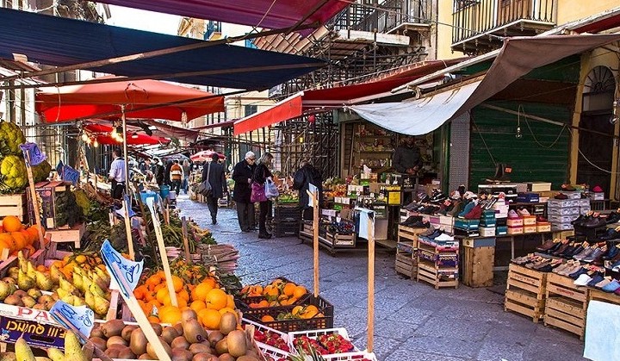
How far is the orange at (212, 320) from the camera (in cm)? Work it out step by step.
Edge pixels: (199, 318), (221, 318)
Physical span ~ 12.0 cm
Apparent span = 221 - 199 = 22 px
Focal length ~ 480 px
Distance from the camera = focal length * physical span / apparent span = 480 * 12.0 / 22 = 261.8 cm
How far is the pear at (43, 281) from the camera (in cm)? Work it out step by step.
Edge pixels: (35, 272), (51, 288)
Physical span ~ 14.8 cm
Apparent span = sqrt((51 - 35)**2 + (288 - 272)**2) = 23 px
Distance from the camera = focal length * physical span / apparent span = 480 * 14.8 / 23 = 308.9 cm
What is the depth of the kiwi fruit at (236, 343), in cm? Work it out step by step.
Edge pixels: (236, 330), (236, 357)
Physical span ~ 13.0 cm
Apparent span = 357 - 330 = 27 px
Distance from the camera = focal length * physical span / apparent span = 480 * 13.0 / 27 = 231.1 cm
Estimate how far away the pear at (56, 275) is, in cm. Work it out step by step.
Edge pixels: (49, 266), (59, 281)
Physical span ~ 11.8 cm
Apparent span = sqrt((59 - 49)**2 + (281 - 266)**2) = 18 px
Distance from the camera = focal length * physical span / apparent span = 480 * 11.8 / 18 = 314.7 cm
